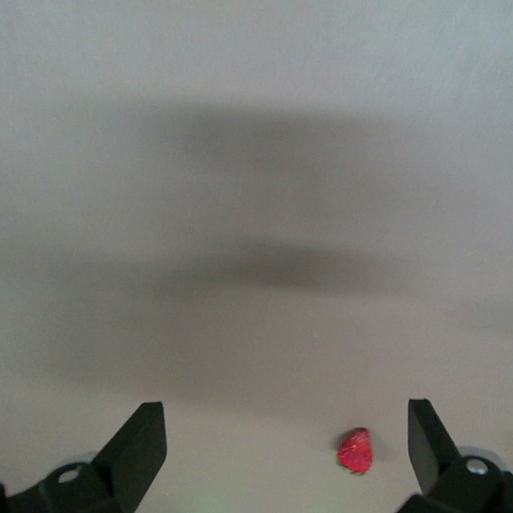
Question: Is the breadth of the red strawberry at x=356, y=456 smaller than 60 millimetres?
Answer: Yes.

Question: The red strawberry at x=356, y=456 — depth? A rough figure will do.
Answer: Approximately 367 millimetres.

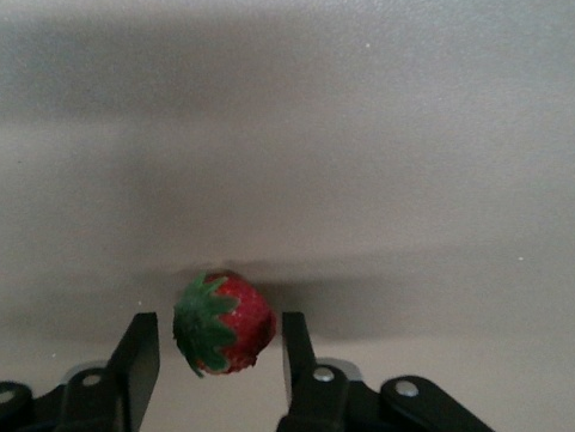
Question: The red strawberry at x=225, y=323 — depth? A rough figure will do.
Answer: Approximately 148 millimetres.

